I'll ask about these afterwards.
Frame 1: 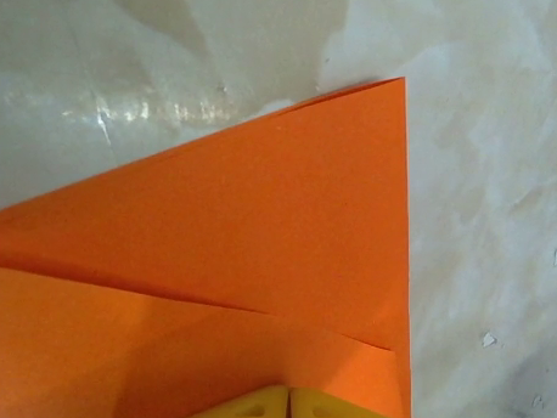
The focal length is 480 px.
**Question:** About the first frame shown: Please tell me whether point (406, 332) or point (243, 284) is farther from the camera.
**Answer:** point (406, 332)

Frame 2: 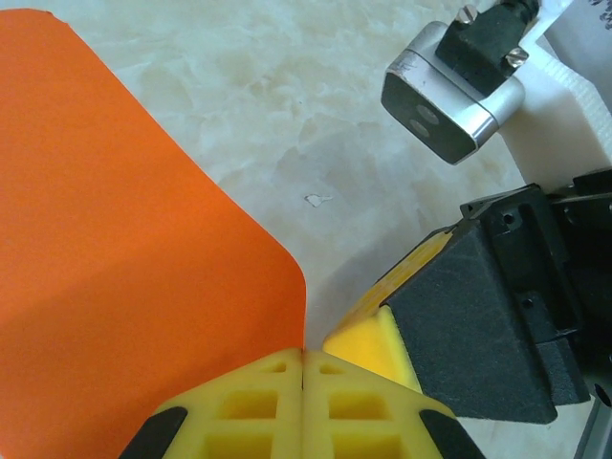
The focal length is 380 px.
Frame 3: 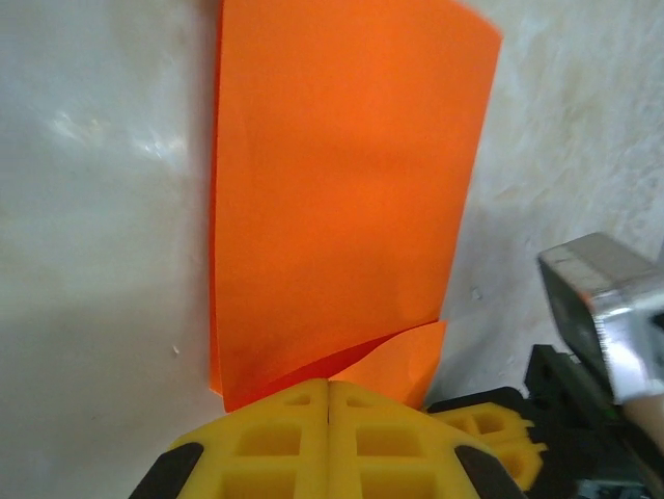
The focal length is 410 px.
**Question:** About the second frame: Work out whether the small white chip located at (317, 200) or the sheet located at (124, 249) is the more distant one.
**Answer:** small white chip

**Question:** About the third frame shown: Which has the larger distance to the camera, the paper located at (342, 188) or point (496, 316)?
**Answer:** point (496, 316)

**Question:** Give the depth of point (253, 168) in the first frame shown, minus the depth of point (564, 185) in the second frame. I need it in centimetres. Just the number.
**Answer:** -4.4

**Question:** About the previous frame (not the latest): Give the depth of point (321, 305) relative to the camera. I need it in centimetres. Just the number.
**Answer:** 17.7

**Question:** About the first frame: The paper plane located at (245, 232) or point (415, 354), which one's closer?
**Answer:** paper plane located at (245, 232)

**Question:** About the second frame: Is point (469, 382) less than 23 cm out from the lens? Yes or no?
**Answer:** Yes

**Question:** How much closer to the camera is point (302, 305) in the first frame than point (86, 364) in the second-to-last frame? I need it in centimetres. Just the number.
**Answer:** 3.7

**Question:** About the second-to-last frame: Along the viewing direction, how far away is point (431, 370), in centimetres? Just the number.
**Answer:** 11.0

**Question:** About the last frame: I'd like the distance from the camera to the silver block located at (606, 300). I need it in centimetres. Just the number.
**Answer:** 11.4

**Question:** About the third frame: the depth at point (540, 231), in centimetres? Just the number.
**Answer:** 21.8

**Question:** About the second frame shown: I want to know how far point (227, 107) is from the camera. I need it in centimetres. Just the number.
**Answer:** 18.6

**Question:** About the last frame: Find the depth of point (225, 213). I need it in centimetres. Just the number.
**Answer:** 8.8

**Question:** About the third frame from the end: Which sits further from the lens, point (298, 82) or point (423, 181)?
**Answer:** point (423, 181)

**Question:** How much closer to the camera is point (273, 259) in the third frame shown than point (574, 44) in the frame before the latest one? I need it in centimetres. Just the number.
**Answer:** 37.8

